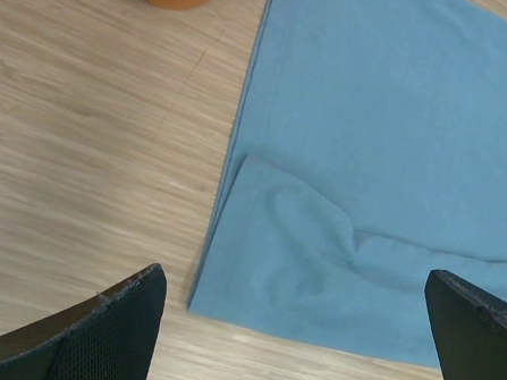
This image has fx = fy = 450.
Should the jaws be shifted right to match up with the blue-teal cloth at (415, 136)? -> Yes
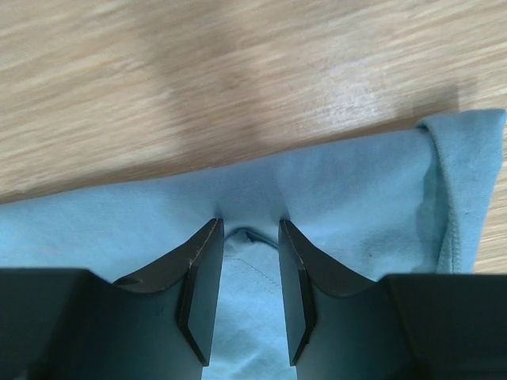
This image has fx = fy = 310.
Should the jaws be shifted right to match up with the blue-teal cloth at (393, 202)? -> Yes
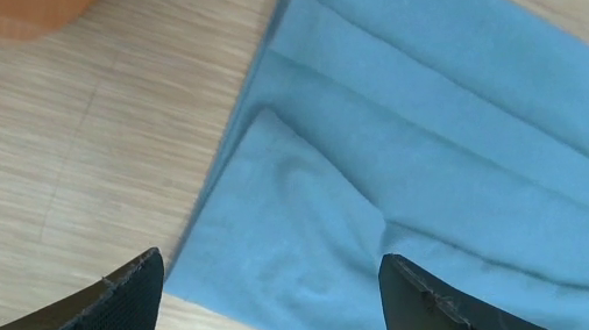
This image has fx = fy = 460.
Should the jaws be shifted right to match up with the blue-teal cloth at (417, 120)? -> Yes
